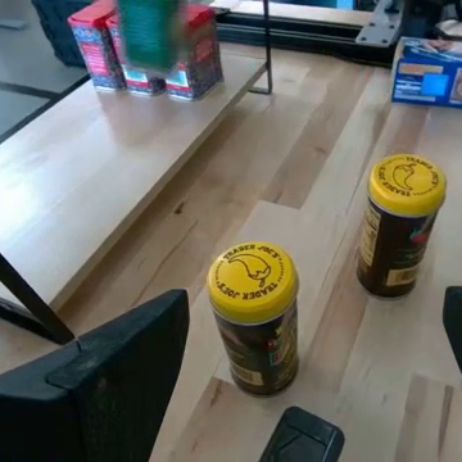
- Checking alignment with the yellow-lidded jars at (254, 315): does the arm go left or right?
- To bring the tool in line with the yellow-lidded jars at (254, 315), nudge it left.
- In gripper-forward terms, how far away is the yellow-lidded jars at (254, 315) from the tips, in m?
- Along the gripper's pointing direction, the yellow-lidded jars at (254, 315) lies ahead of the fingertips by 0.088 m.
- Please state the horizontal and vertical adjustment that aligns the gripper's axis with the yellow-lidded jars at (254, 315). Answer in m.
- To line the gripper up with the yellow-lidded jars at (254, 315) in its own frame, it should move 0.020 m left and 0.054 m down.
